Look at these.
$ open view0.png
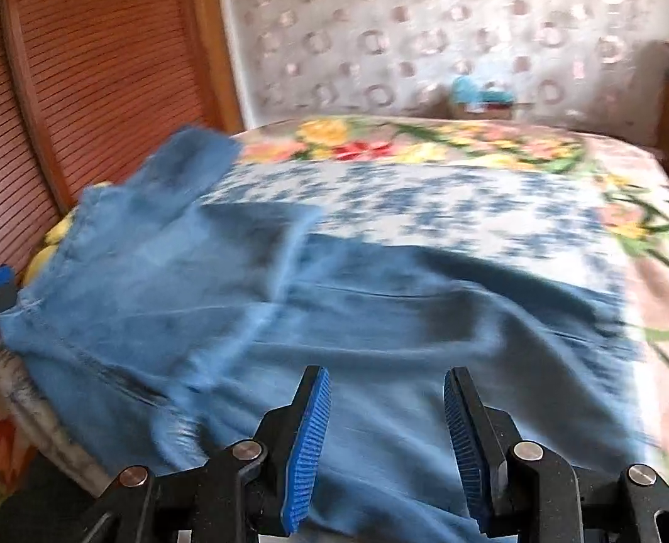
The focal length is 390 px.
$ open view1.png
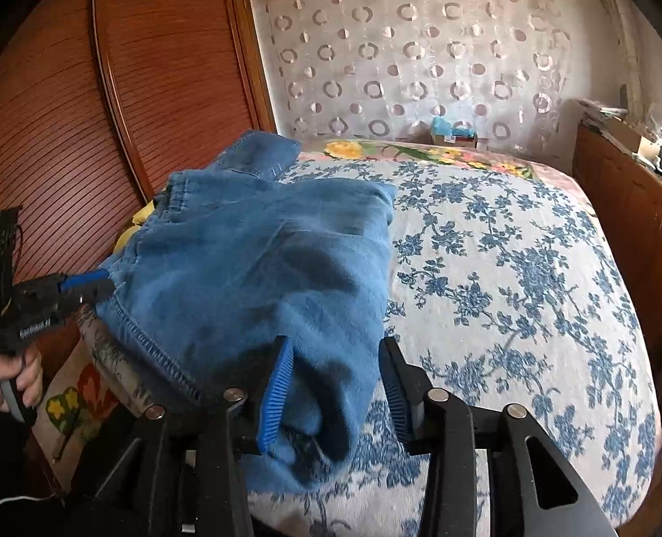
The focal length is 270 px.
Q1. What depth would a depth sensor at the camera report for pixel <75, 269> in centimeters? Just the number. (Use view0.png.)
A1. 32.1

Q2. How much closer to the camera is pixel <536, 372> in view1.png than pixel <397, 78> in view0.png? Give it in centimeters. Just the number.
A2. 161.1

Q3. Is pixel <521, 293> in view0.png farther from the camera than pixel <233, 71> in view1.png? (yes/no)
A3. No.

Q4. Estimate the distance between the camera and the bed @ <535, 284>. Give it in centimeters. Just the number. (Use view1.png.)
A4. 22.6

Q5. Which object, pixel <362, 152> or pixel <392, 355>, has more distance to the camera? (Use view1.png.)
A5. pixel <362, 152>

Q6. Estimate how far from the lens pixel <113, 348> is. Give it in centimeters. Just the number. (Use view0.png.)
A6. 25.5

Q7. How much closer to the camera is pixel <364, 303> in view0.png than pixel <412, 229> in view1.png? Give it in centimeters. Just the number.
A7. 5.2

